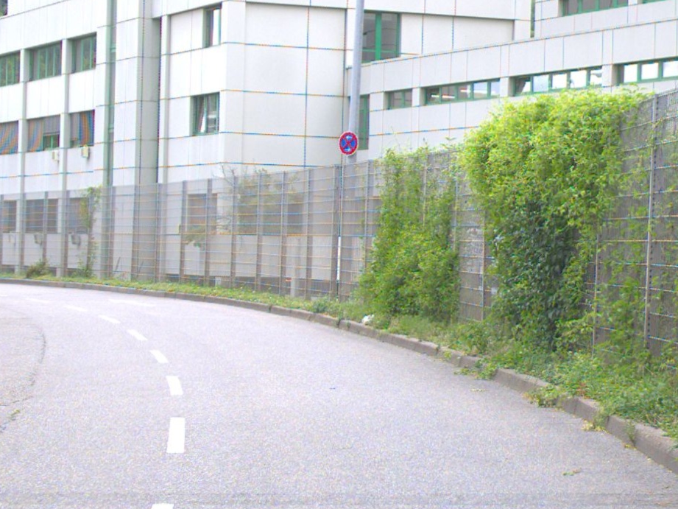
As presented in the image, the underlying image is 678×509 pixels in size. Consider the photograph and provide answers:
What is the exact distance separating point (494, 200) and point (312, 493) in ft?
53.2

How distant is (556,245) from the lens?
86.6 ft

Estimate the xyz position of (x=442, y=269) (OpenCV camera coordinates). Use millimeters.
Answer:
(1472, 211, 36075)

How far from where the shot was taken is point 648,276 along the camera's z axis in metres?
22.3

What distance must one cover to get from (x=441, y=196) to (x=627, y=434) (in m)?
18.1

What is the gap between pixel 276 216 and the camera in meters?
52.1

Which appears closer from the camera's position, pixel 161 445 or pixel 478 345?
pixel 161 445

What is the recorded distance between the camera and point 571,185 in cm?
2468

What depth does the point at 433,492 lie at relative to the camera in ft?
48.9

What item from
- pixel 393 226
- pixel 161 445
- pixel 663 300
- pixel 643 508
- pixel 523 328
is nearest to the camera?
pixel 643 508

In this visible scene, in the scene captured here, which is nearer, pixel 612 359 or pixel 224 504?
pixel 224 504

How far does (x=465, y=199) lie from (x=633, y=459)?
17.4 metres

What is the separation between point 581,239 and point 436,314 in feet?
36.7

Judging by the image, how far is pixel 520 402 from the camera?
22423 millimetres

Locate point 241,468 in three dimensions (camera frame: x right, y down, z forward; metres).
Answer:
(-0.62, 1.36, 16.19)

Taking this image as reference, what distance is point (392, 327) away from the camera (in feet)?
123

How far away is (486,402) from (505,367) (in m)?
4.37

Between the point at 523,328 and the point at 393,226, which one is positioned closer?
the point at 523,328

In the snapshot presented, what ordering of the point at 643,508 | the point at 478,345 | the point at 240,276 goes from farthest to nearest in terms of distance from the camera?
the point at 240,276 > the point at 478,345 > the point at 643,508

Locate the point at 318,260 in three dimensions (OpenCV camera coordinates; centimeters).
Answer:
(-40, 11, 4796)

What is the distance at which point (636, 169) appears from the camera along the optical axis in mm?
22518

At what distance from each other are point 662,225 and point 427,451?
493 cm

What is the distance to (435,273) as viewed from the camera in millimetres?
36077
